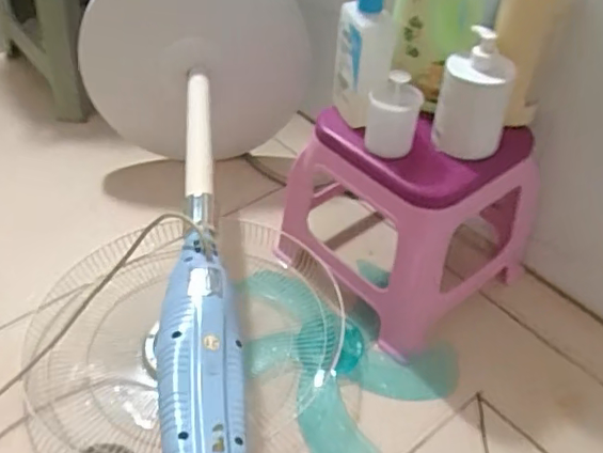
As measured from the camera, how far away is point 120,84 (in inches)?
47.90

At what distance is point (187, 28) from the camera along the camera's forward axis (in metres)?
1.054

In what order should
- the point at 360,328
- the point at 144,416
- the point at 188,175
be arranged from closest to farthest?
the point at 144,416 < the point at 360,328 < the point at 188,175

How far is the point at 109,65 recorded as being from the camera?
1186 millimetres

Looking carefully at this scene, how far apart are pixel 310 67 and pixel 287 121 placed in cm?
12.3

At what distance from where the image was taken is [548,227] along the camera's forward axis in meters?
0.909

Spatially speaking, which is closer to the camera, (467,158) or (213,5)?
(467,158)

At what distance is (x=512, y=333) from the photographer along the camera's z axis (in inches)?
36.22

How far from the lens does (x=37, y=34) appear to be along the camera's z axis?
1.343 metres

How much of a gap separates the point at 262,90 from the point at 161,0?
0.811 ft

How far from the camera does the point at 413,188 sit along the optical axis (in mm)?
751

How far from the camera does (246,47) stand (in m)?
1.097

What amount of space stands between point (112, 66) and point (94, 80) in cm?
6.2

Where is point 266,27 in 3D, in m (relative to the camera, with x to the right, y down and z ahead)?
(-0.061, -0.342, 1.078)

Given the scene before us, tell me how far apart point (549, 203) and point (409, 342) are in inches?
11.11

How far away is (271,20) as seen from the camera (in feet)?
3.515

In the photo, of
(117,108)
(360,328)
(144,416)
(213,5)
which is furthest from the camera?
(117,108)

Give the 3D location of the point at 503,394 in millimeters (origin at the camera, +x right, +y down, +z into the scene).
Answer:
(274, 228, 850)

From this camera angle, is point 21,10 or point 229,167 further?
point 21,10

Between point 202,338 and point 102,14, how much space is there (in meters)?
0.730

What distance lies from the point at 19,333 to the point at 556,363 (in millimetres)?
778

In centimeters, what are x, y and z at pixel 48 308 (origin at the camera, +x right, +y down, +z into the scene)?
(-37.9, 12.2, 94.1)

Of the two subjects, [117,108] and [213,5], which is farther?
[117,108]
